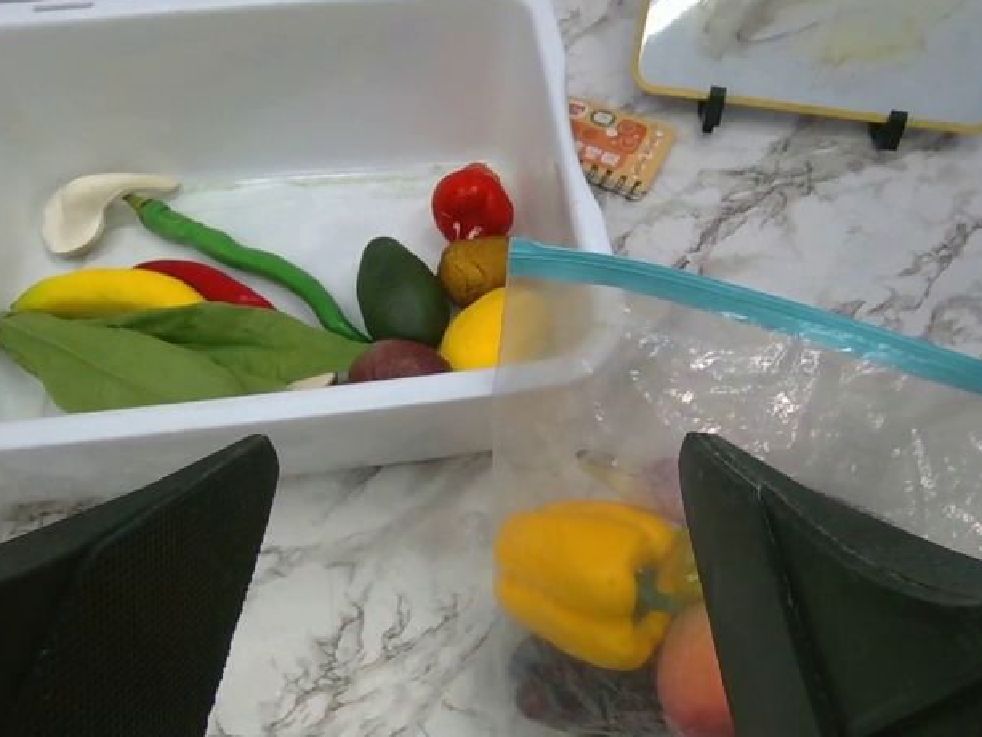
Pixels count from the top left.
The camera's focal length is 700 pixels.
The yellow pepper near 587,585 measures 8 centimetres across.
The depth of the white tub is 51 centimetres.
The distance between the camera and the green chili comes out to 52 centimetres.
